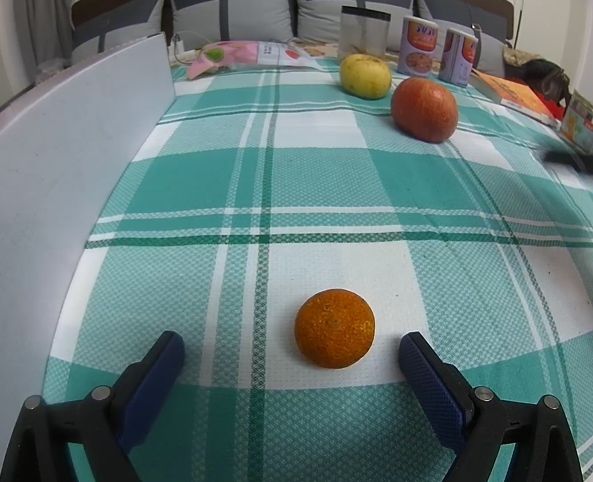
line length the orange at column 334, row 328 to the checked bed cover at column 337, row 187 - 11.0 cm
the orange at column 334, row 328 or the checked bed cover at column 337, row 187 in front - the orange
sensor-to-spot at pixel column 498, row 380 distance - 9.4 cm
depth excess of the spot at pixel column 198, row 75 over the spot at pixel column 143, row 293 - 24.9 cm
